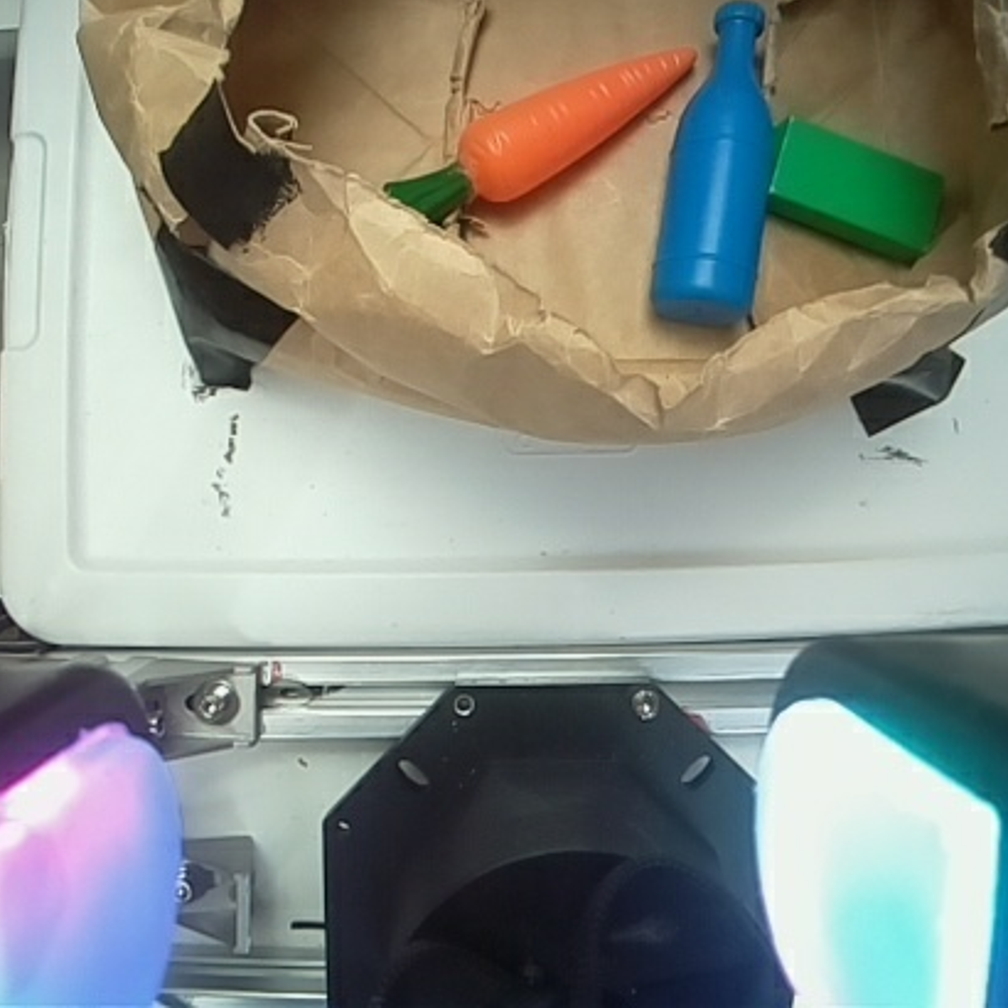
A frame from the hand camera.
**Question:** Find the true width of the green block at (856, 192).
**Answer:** Approx. 3.3 cm

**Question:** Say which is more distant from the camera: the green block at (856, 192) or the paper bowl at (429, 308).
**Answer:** The green block

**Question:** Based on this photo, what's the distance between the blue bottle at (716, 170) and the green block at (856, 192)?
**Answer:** Approx. 5.4 cm

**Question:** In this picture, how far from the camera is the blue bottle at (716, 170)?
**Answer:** Approx. 25.8 cm

